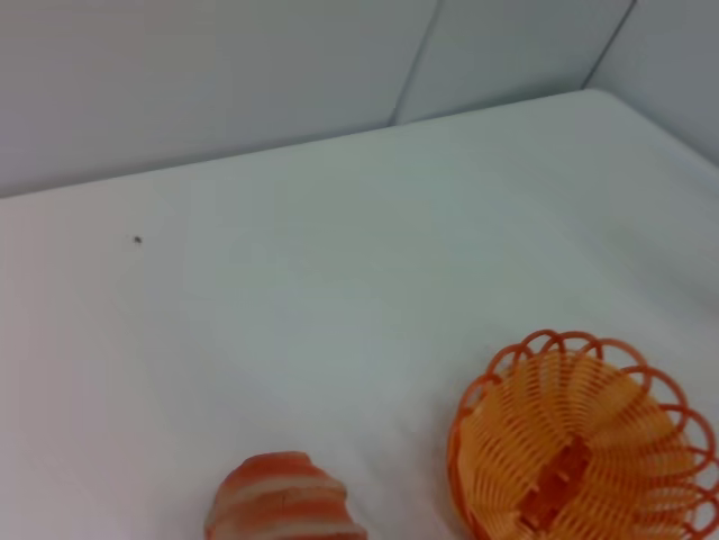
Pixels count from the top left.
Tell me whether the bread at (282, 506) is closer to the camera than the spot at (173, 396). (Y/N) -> Y.
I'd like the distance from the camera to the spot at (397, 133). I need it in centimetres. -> About 59.8 centimetres.
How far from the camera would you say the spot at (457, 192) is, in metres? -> About 0.558 metres.
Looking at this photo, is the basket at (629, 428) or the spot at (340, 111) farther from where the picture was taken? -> The spot at (340, 111).
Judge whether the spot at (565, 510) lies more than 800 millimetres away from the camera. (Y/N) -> N.
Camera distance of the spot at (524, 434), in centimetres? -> About 38.8 centimetres.
